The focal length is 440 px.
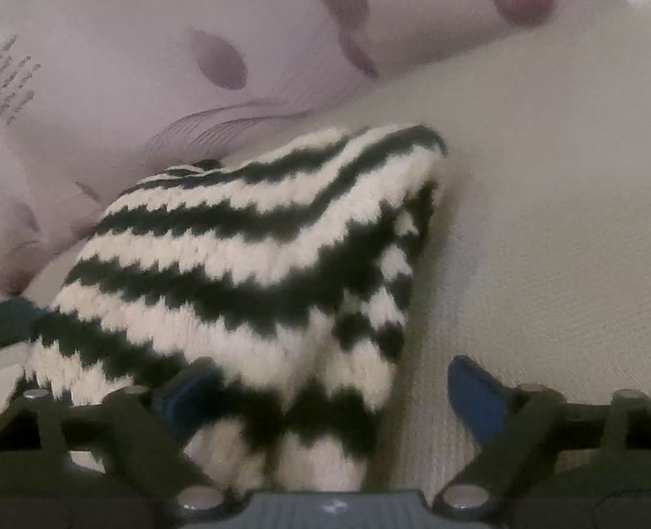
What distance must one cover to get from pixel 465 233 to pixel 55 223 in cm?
71.1

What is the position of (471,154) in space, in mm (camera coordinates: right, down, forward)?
(83, -62, 243)

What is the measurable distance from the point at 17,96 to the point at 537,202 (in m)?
0.545

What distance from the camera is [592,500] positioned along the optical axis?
0.052 meters

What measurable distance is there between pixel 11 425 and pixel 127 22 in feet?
1.516

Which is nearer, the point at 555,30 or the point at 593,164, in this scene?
the point at 593,164

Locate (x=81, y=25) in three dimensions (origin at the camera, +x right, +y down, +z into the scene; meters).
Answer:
(-0.272, -0.263, 0.395)

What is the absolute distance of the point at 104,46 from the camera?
41.5 centimetres

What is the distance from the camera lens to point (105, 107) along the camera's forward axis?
46.3cm

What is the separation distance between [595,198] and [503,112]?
0.365 ft

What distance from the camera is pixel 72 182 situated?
54.9 cm

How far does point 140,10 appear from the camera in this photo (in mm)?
389

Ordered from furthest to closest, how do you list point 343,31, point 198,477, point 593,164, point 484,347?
1. point 343,31
2. point 593,164
3. point 484,347
4. point 198,477

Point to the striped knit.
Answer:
[254,277]

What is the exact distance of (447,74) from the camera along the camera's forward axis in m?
0.340

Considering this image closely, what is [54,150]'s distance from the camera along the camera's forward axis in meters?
0.499

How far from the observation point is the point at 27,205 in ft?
2.158

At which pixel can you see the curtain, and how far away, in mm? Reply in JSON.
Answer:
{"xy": [170, 5], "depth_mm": 385}

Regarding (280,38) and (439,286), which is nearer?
(439,286)
